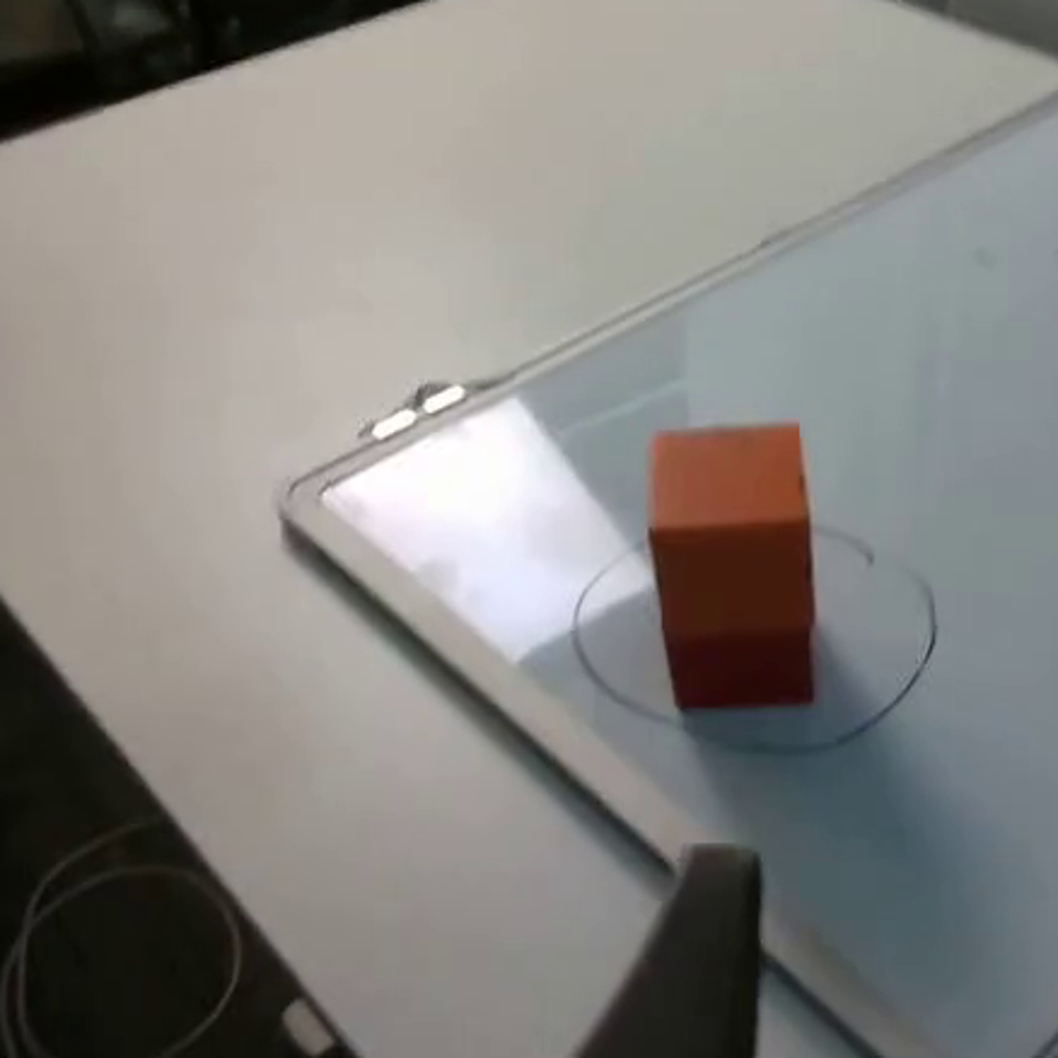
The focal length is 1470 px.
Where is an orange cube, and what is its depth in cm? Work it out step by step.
Position in the image: (730, 537)
Edge pixels: (654, 570), (811, 562)
Apparent size = √((811 − 654)² + (570 − 562)²) = 157 px
Real size ≈ 4.9 cm
Depth = focal length × real size ÷ apparent size = 1470 × 4.9 ÷ 157 = 45.9 cm
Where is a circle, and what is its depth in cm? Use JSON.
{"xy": [875, 634], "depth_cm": 54.4}
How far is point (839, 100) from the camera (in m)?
0.893
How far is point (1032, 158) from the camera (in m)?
0.814
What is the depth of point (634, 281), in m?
0.748
